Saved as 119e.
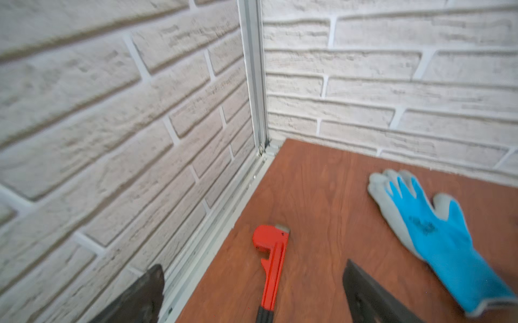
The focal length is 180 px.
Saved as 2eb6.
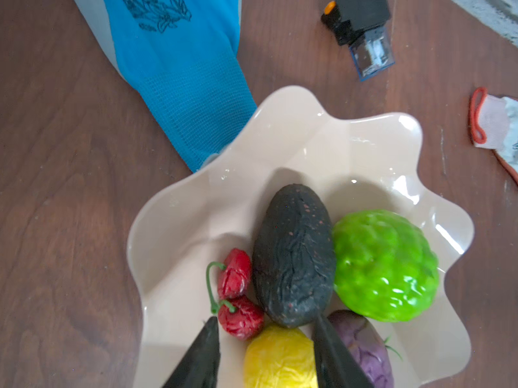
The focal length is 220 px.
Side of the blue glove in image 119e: right.
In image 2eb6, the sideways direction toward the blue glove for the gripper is left.
